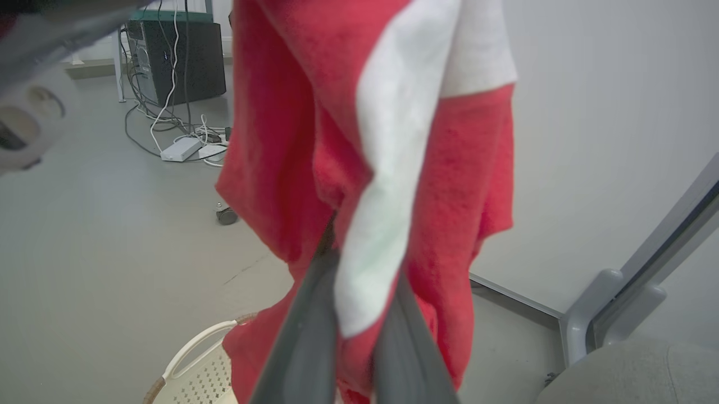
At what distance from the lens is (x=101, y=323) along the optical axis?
556 mm

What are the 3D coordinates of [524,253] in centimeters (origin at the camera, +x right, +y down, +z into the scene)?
(38.3, 12.2, 62.2)

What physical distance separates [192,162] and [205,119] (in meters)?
0.51

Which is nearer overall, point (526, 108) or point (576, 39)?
point (576, 39)

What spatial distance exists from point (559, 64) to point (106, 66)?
103.66 inches

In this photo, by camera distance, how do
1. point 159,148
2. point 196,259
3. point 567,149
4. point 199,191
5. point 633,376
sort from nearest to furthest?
point 633,376 < point 567,149 < point 196,259 < point 199,191 < point 159,148

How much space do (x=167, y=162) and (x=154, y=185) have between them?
17.8 cm

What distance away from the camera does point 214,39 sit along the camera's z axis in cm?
170.7

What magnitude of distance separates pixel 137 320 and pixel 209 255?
0.21 m

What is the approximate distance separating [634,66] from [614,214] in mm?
262

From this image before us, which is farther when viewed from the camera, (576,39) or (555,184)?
(555,184)

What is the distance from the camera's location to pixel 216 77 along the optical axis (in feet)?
6.10

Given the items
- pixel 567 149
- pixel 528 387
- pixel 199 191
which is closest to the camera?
pixel 567 149

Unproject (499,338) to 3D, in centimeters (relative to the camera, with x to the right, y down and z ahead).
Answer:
(34.4, 33.6, 65.8)

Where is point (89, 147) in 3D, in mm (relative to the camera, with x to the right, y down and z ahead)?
(-1169, -232, 1153)

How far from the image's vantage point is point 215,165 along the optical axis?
1.15 metres

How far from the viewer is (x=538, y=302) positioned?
658mm

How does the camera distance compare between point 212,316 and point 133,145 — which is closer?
point 212,316

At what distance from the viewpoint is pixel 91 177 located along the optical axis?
97.5 cm

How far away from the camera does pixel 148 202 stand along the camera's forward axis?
2.950ft

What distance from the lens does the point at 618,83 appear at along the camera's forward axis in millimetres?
425

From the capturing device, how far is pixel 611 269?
1.793 ft

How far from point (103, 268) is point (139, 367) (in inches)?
12.50
